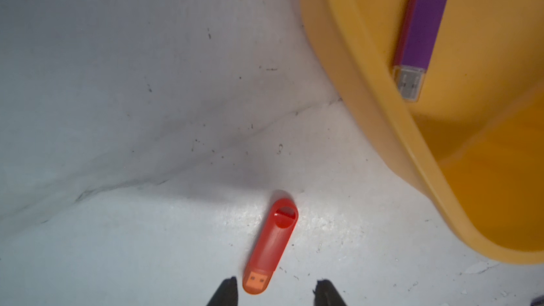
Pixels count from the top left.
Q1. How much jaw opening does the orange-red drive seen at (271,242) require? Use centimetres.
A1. around 1.8 centimetres

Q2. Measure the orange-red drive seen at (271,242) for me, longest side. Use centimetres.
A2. around 6.7 centimetres

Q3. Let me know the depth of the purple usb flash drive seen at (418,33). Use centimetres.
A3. around 10.6 centimetres

